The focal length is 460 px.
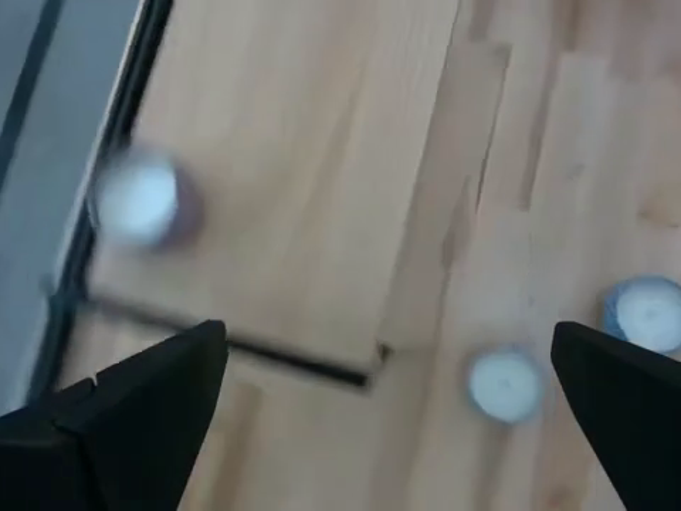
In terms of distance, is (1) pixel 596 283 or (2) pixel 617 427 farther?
(1) pixel 596 283

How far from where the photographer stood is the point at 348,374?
10.98 inches

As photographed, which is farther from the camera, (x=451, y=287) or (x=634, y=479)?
(x=451, y=287)

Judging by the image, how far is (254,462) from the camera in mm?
409

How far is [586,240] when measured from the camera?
15.49 inches

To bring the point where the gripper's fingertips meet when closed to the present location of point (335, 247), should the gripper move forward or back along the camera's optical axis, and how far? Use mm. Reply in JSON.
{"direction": "forward", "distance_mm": 173}

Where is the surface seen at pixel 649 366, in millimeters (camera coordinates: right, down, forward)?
(54, 20, 78)

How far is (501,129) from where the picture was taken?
1.396 ft

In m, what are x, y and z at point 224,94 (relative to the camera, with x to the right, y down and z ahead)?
(-0.079, -0.111, 0.317)

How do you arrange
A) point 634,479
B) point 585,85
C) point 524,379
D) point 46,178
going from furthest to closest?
point 46,178 → point 585,85 → point 524,379 → point 634,479

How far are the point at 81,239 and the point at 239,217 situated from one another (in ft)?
0.883

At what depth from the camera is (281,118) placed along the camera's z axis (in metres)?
0.305

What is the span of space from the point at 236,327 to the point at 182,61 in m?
0.194

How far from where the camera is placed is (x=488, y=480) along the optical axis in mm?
372

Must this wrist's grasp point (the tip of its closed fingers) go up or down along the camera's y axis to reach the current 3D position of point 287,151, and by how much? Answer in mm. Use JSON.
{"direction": "up", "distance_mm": 88}

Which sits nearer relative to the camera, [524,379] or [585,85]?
[524,379]

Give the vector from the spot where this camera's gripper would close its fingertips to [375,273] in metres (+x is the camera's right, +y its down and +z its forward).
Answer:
(0.008, -0.009, 0.166)

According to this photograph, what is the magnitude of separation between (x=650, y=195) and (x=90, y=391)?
0.450m

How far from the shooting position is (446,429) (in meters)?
0.386

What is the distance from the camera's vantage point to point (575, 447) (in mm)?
365

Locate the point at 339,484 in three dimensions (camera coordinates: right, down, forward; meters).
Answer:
(-0.001, 0.198, 0.393)

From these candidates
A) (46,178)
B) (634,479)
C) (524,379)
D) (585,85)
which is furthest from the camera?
(46,178)

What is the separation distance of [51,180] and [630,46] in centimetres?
169.1

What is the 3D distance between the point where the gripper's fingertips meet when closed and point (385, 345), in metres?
0.306

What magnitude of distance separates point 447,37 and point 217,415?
0.364 meters

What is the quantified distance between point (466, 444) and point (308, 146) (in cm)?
27.4

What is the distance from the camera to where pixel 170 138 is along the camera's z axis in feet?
1.044
